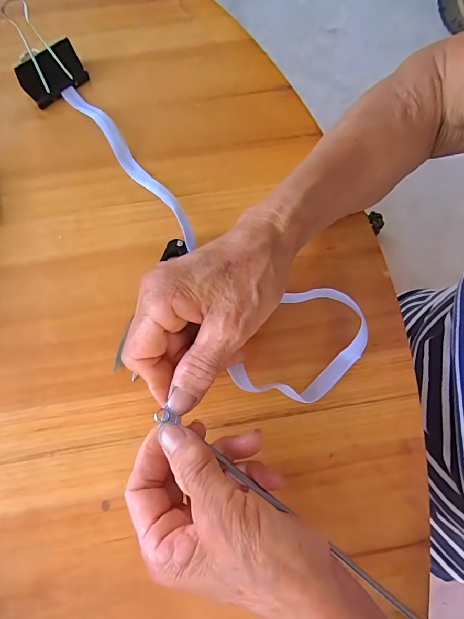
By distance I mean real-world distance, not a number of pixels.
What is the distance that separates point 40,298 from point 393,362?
254 millimetres

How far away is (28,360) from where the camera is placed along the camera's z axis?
0.835 feet

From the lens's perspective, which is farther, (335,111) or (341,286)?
(335,111)

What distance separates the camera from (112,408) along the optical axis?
0.800 feet

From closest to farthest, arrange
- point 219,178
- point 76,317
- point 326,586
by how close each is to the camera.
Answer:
point 326,586
point 76,317
point 219,178

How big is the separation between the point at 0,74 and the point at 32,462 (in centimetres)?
33.2

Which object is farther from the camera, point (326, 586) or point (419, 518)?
point (419, 518)

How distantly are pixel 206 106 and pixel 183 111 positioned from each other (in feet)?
0.065

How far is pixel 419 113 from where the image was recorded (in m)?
0.281

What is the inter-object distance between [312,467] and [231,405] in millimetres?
65

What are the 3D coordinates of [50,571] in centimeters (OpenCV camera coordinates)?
(-11.0, 15.9, 20.2)

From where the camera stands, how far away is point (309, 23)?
4.935 feet

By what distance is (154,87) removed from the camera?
35.2 cm

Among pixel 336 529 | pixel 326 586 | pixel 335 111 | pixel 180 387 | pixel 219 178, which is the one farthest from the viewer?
pixel 335 111

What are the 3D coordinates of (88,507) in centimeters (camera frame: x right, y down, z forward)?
(-9.0, 12.6, 21.8)

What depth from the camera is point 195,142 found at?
12.99 inches

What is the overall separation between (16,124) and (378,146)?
282mm

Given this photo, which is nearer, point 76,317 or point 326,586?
point 326,586

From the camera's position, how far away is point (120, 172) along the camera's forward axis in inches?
12.44

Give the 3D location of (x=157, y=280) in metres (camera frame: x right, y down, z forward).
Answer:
(-0.037, -0.011, 0.187)

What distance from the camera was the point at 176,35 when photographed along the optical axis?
37.3 centimetres

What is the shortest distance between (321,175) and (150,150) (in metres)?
0.158

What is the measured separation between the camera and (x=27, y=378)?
0.817ft
